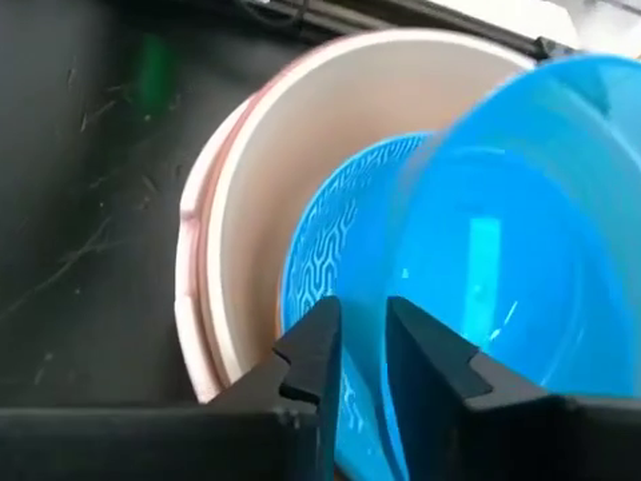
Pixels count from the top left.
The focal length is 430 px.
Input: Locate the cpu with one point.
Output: I can't tell, because I don't see any cpu.
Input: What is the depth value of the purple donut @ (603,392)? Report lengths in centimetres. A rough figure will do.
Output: I don't see any purple donut in this image.
Input: Find a patterned teal-blue bowl. Give the pixel, then the depth in centimetres.
Output: (333,254), 13 cm
